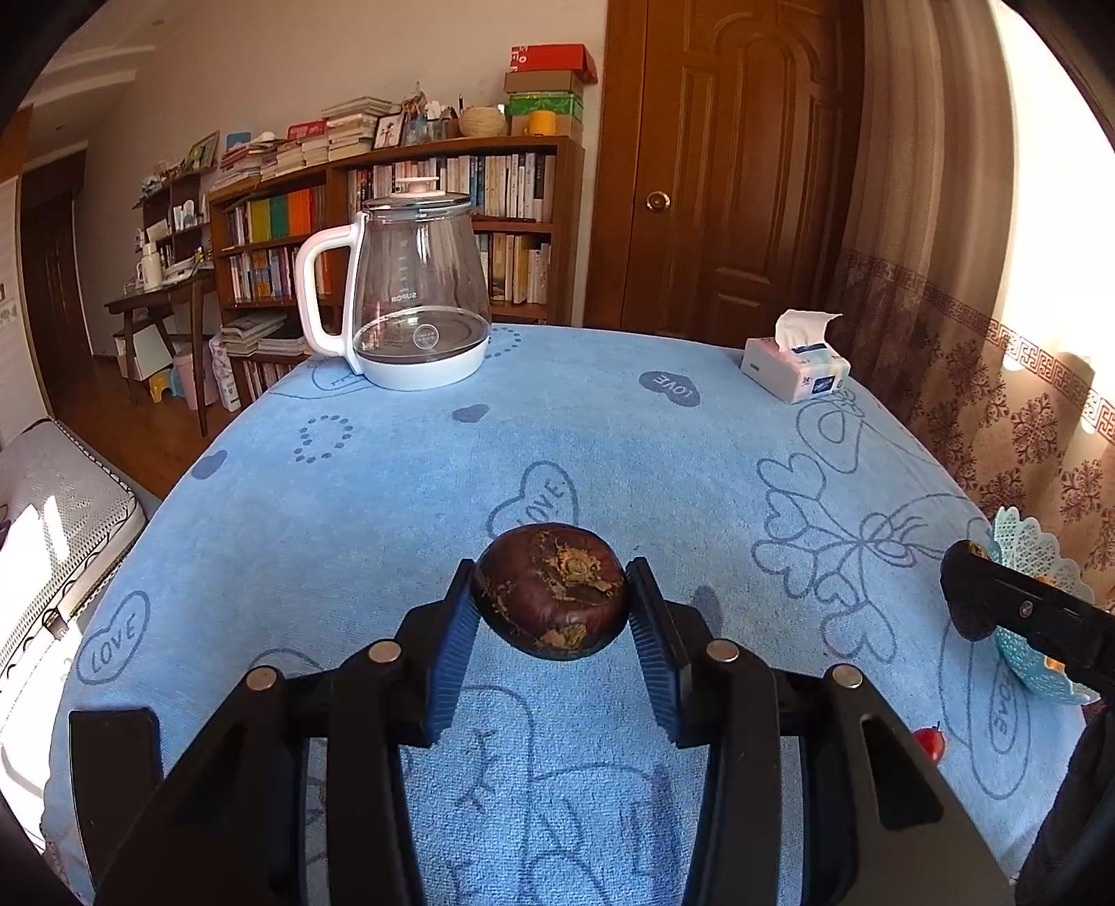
How wide is the dark brown round fruit at pixel <548, 586> where the fingers would close on it? Answer: 39 millimeters
